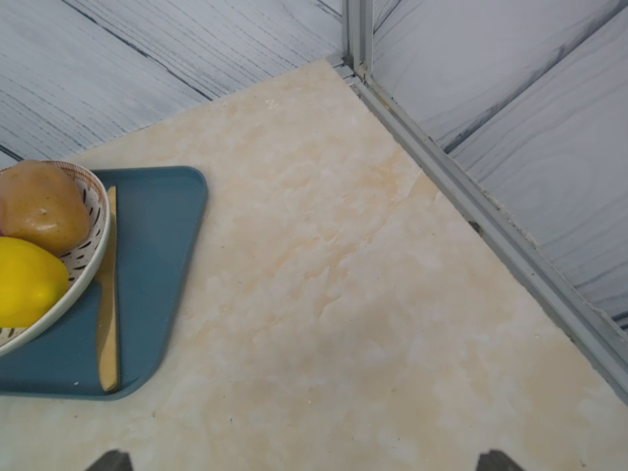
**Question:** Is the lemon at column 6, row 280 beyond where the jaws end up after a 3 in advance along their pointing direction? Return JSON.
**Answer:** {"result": true}

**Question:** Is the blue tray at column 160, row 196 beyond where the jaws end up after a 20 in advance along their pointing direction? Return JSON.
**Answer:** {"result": false}

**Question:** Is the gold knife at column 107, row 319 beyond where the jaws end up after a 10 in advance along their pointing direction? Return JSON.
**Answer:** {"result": false}

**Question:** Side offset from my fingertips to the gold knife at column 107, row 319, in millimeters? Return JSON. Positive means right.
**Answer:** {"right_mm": -169}

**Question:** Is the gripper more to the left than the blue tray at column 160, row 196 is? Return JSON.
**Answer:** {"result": false}

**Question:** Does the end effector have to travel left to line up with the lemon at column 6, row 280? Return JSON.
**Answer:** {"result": true}

